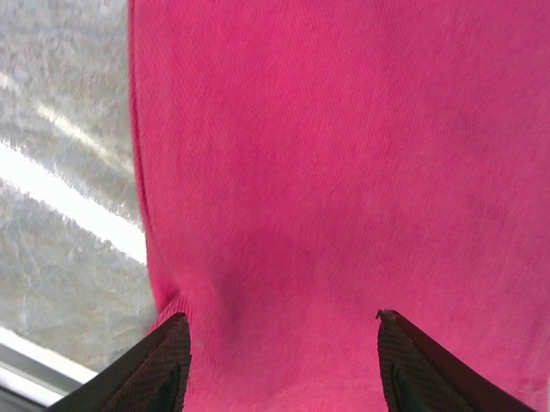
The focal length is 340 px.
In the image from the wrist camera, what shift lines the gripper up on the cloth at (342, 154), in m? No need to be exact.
0.02 to the right and 0.03 up

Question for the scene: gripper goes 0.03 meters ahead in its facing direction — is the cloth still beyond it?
yes

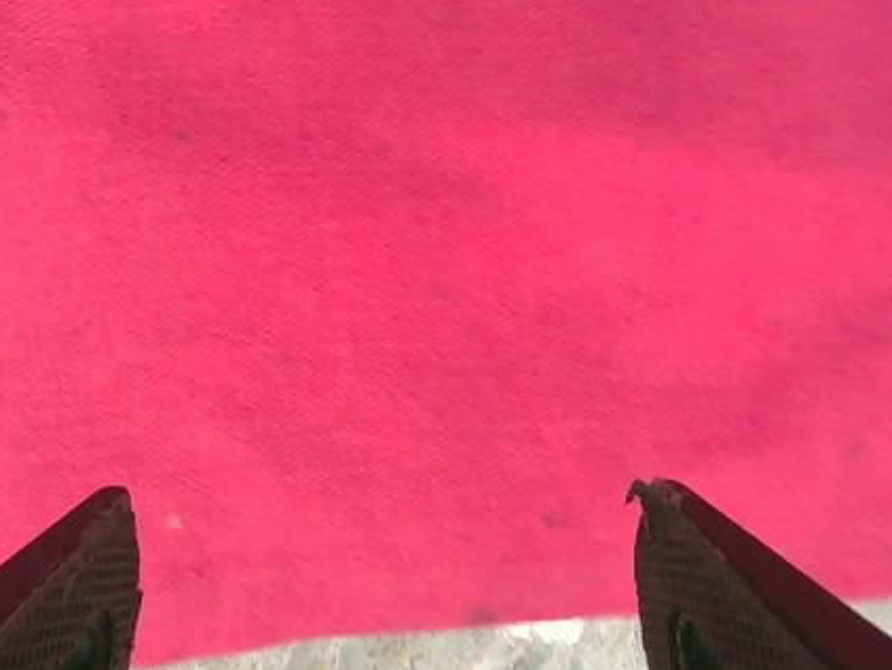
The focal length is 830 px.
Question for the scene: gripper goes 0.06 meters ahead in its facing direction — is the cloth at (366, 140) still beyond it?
yes

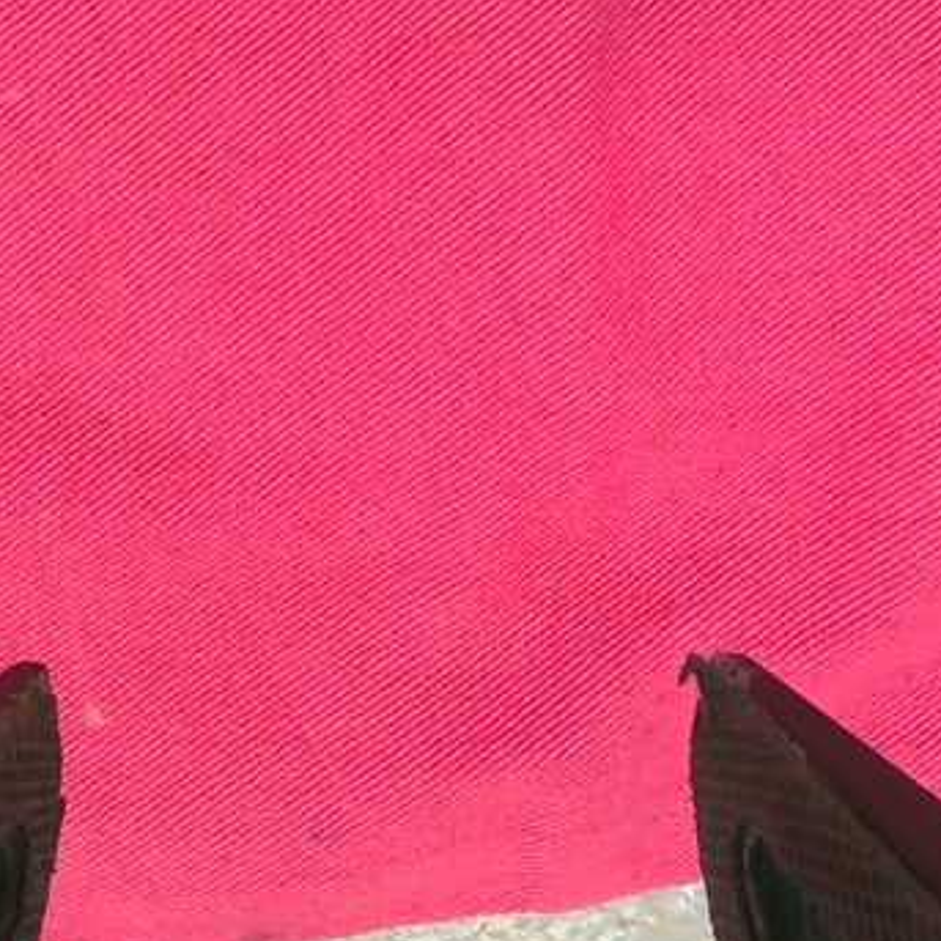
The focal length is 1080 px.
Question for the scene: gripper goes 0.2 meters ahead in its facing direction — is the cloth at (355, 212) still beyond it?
no

